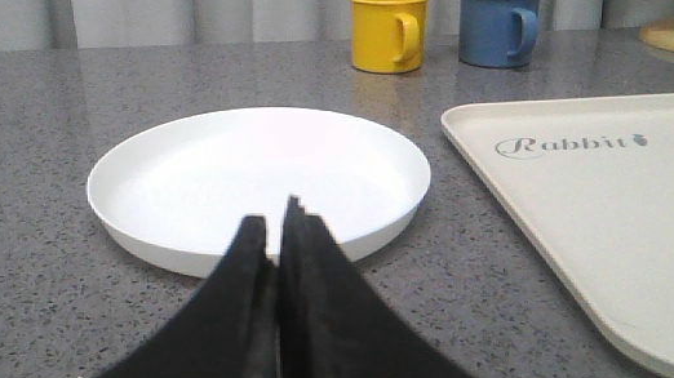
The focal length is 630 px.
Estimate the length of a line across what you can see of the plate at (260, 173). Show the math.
Physical size: about 17.7 cm
Edge pixels: (91, 207), (430, 170)
Size in pixels = sqrt((430 - 91)^2 + (207 - 170)^2) = 341 px
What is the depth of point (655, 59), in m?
0.61
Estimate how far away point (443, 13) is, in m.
0.74
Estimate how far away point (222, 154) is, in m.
0.42
